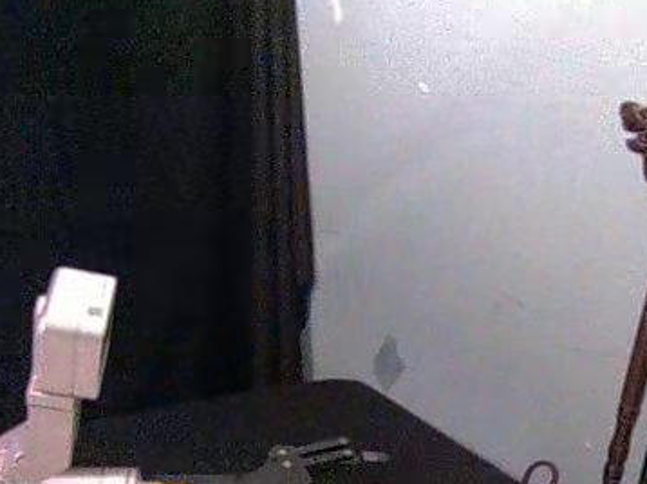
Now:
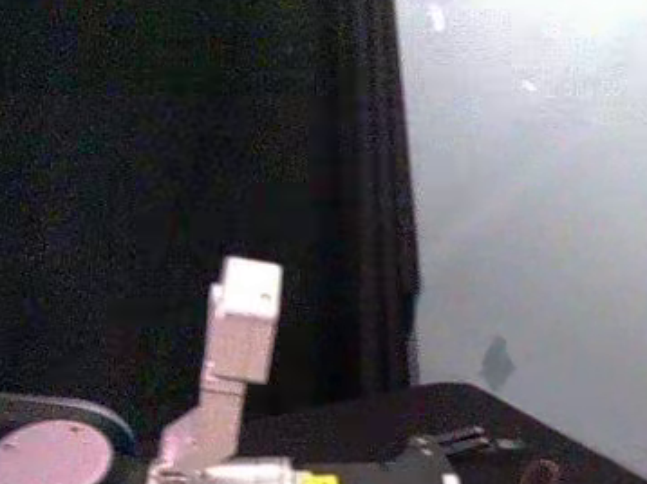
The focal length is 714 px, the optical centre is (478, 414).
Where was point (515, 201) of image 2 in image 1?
[409, 202]
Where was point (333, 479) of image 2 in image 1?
out of view
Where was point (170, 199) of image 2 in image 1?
[43, 176]
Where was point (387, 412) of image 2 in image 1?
[273, 409]
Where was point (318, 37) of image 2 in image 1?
[212, 16]
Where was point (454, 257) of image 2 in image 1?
[348, 253]
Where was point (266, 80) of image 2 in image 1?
[153, 57]
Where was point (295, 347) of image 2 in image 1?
[181, 337]
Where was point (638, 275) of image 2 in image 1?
[523, 285]
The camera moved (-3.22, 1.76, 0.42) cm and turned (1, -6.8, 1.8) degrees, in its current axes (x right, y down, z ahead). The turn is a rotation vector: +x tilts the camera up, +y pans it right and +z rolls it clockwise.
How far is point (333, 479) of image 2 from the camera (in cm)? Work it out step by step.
Same point in image 1: out of view, so can't triangulate
Estimated depth ≈ 42.3 cm
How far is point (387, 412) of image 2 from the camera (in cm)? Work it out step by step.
Same point in image 1: (273, 409)
Lens distortion: small
Without the rotation = (273, 409) rotated by (-1, 6.8, -1.8) degrees = (362, 426)
Disparity in x = 362 - 387 = -25 px
Pixels from centre = 362 - 478 = -116 px
Depth = (focal length * move right - pixels from centre * move ahead) / disparity = (714 * (-3.22) - (-116) * 0.42) / (-25) = (-2299.08 - (-48.72)) / (-25) = -2250.36 / (-25) = 90.0 cm
